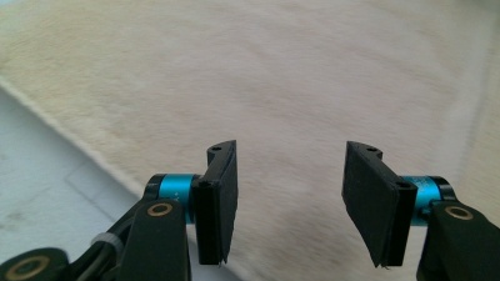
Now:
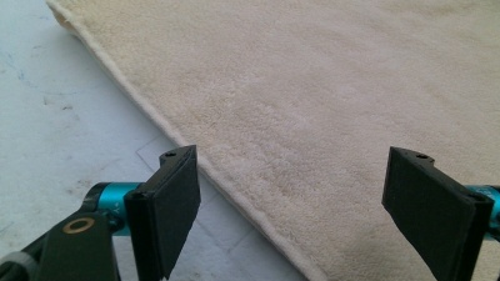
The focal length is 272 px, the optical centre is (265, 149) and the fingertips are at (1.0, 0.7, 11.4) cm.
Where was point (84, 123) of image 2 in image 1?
[11, 160]
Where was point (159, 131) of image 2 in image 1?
[85, 157]
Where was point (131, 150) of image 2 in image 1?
[59, 178]
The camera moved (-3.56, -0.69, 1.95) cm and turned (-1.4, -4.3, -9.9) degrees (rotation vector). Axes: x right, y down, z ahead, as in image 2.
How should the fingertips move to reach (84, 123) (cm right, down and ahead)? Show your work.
Same point in image 1: (11, 160)
Lens distortion: small
Corrected for the turn = (11, 160) rotated by (1.4, 4.3, 9.9) degrees = (49, 113)
Parallax in x = 49 - 84 = -35 px
Pixels from centre = 49 - 265 = -216 px
Depth = (focal length * move right - pixels from centre * move ahead) / parallax = (272 * (-3.56) - (-216) * 1.95) / (-35) = (-968.32 - (-421.2)) / (-35) = -547.12 / (-35) = 15.6 cm
Right of the camera ~ -10.5 cm
Down from the camera ~ -1.6 cm
From the fingertips = (right, down, depth) - fingertips = (-10.5, -1.6, 15.6) - (1.0, 0.7, 11.4) = (-11.5, -2.3, 4.2) cm
Would closing now pinch that exact spot? no
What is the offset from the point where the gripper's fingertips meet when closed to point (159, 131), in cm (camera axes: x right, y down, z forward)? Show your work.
Same point in image 1: (85, 157)
Lens distortion: small
Corrected for the turn = (85, 157) rotated by (1.4, 4.3, 9.9) degrees = (115, 122)
Parallax in x = 115 - 159 = -44 px
Pixels from centre = 115 - 265 = -150 px
Depth = (focal length * move right - pixels from centre * move ahead) / parallax = (272 * (-3.56) - (-150) * 1.95) / (-44) = (-968.32 - (-292.5)) / (-44) = -675.82 / (-44) = 15.4 cm
Right of the camera = (x - centre x) * depth / focal length = (159 - 265) * 15.4 / 272 = -6.0 cm
Down from the camera = (y - centre y) * depth / focal length = (131 - 149) * 15.4 / 272 = -1.0 cm
From the fingertips = (right, down, depth) - fingertips = (-6.0, -1.0, 15.4) - (1.0, 0.7, 11.4) = (-7.0, -1.7, 4.0) cm
Would closing now pinch that exact spot? no
